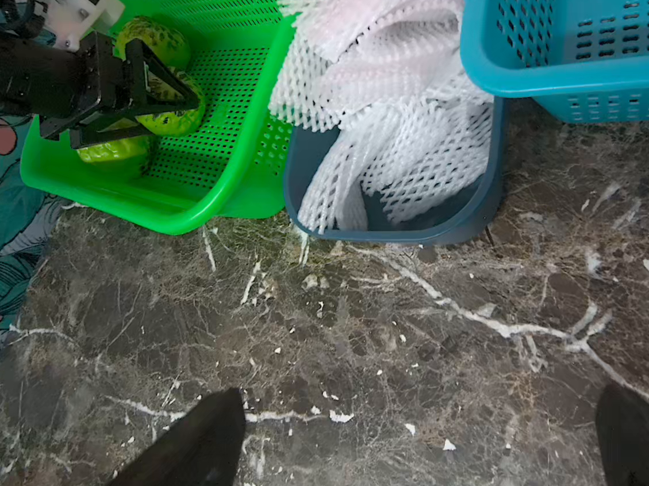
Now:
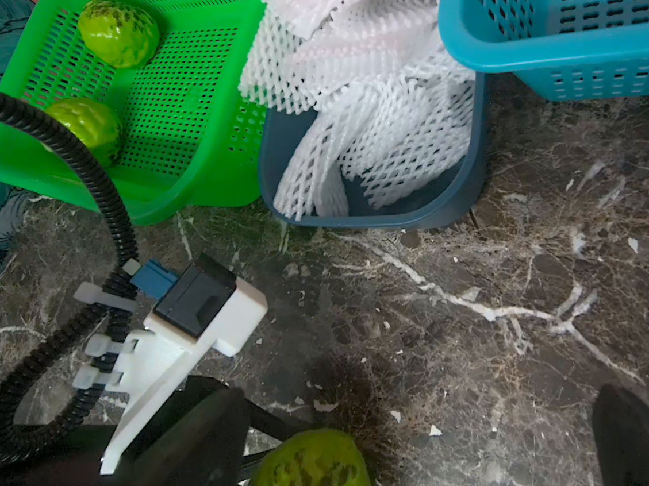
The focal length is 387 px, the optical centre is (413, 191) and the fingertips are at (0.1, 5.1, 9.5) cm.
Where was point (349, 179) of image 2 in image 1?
[369, 195]
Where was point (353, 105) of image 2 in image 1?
[375, 125]
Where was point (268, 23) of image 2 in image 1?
[297, 46]
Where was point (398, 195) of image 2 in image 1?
[416, 211]
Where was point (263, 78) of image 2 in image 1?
[292, 98]
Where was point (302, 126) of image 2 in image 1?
[326, 143]
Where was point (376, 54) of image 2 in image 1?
[399, 78]
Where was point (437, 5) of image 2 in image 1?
[458, 32]
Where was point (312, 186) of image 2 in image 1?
[334, 201]
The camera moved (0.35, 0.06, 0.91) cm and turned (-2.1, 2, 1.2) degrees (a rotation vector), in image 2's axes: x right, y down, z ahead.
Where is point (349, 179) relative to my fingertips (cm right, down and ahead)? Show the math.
In image 1: (369, 195)
Lens distortion: small
Without the rotation = (369, 195) rotated by (2.1, -2, -1.2) degrees = (355, 182)
Parallax in x = 355 − 349 = 6 px, too small to triangulate
Depth by eye ≈ 31.1 cm
Right of the camera = (x − centre x) × depth / focal length = (349 − 413) × 31.1 / 387 = -5.1 cm
Down from the camera = (y − centre y) × depth / focal length = (179 − 191) × 31.1 / 387 = -1.0 cm
Offset = (right, down, depth) − fingertips = (-5.1, -1.0, 31.1) − (0.1, 5.1, 9.5) = (-5.2, -6.1, 21.6) cm
Would closing now pinch that exact spot? no
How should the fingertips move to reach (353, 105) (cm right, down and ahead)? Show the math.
In image 1: (375, 125)
Lens distortion: small
Without the rotation = (375, 125) rotated by (2.1, -2, -1.2) degrees = (359, 111)
Parallax in x = 359 − 353 = 6 px, too small to triangulate
Depth by eye ≈ 24.6 cm
Right of the camera ≈ -3.8 cm
Down from the camera ≈ -5.1 cm
Offset = (right, down, depth) − fingertips = (-3.8, -5.1, 24.6) − (0.1, 5.1, 9.5) = (-3.9, -10.2, 15.1) cm
Would closing now pinch that exact spot? no
